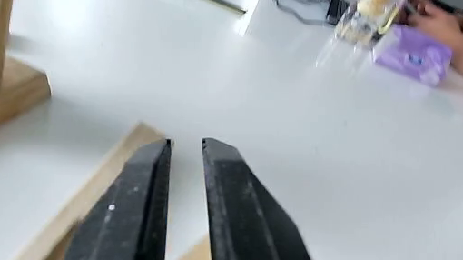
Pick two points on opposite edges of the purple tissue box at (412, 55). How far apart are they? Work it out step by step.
Real size ≈ 9.1 cm
Endpoints: (404, 74), (422, 33)
Size in the image = √((422 - 404)² + (74 - 33)²) = 45 px
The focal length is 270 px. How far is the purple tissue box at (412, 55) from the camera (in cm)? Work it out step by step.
Distance from the camera = focal length × real size / size in the image = 270 × 9.1 / 45 = 54.6 cm
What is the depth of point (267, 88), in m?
0.35
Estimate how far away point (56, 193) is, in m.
0.18
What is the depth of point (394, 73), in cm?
53.2
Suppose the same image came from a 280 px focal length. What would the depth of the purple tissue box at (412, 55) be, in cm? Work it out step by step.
Distance from the camera = focal length × real size / size in the image = 280 × 9.1 / 45 = 56.6 cm
